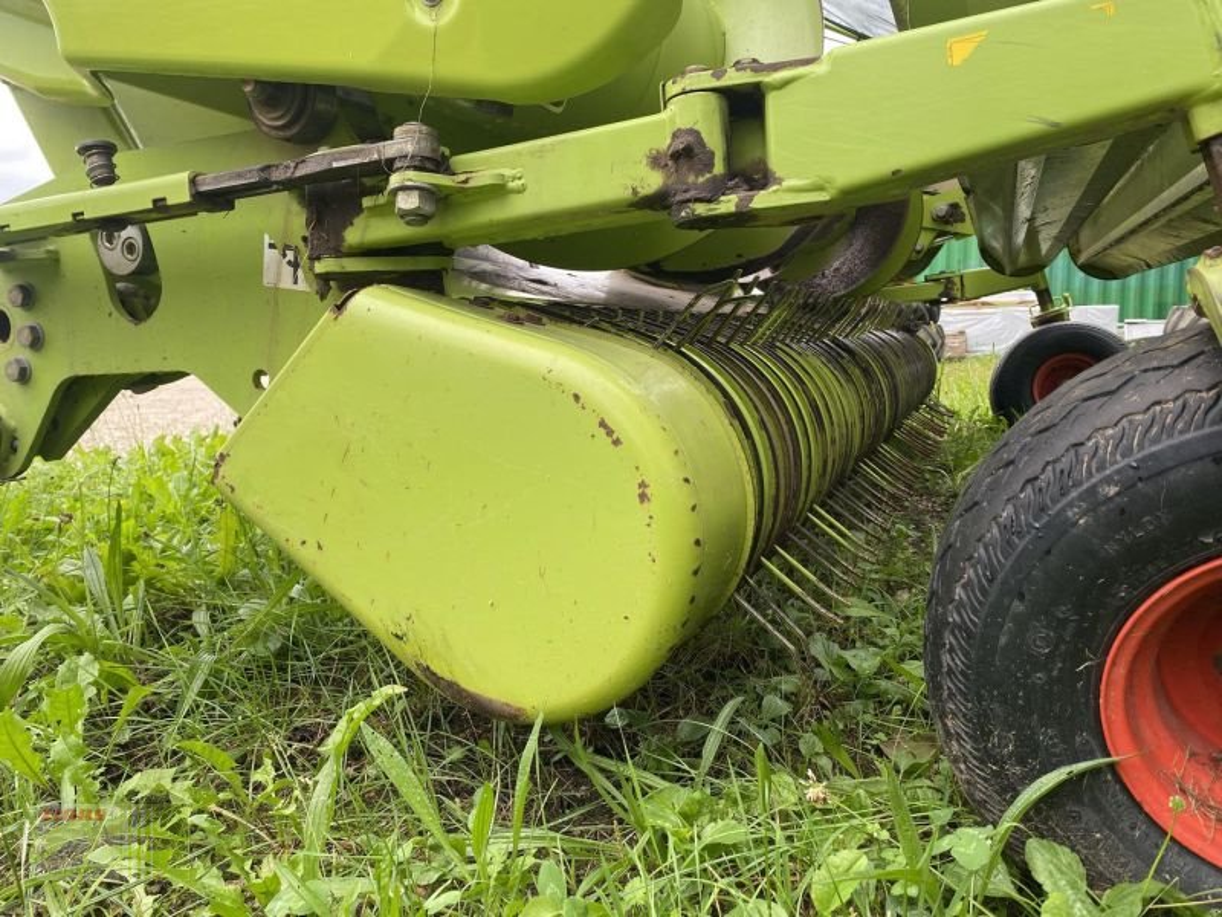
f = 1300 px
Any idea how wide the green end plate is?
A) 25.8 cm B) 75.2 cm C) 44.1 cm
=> A
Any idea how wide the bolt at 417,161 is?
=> 3.1 cm
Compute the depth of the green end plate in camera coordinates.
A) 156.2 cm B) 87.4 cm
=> B
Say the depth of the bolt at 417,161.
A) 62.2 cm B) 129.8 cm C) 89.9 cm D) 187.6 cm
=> C
